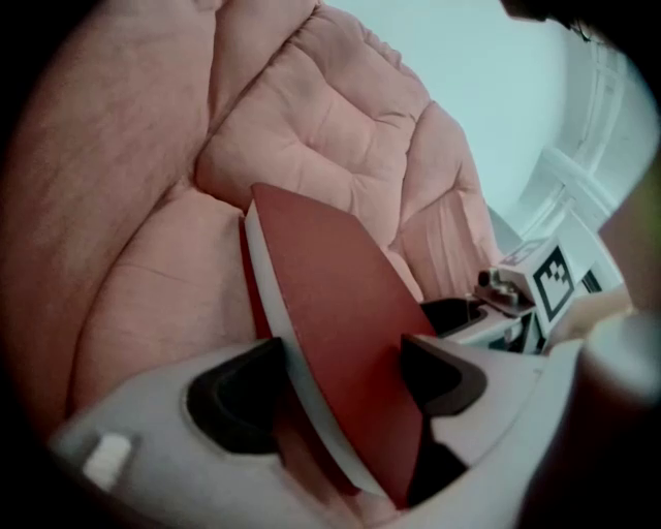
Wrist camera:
**Distance from the book at column 331, row 280 to the seat at column 311, row 125?
A. 10 inches
B. 21 inches**
A. 10 inches

**What's the distance to the seat at column 311, row 125 from the camera position?
A. 12 inches
B. 8 inches**
B. 8 inches

**How far is the book at column 331, row 280 from where the picture was taken?
A. 4 inches
B. 8 inches**
A. 4 inches

**I want to know how far pixel column 272, row 238 is from the camera.
A. 4 inches
B. 7 inches**
A. 4 inches

**Is it pixel column 349, row 341 or pixel column 376, row 207 that's closer to the camera?
A. pixel column 349, row 341
B. pixel column 376, row 207**
A. pixel column 349, row 341

**Is it more than 21 inches from the camera to pixel column 472, row 212?
A. Yes
B. No**
B. No

**Between pixel column 223, row 166 and pixel column 308, row 123, what's closest to the camera?
A. pixel column 308, row 123
B. pixel column 223, row 166**
B. pixel column 223, row 166

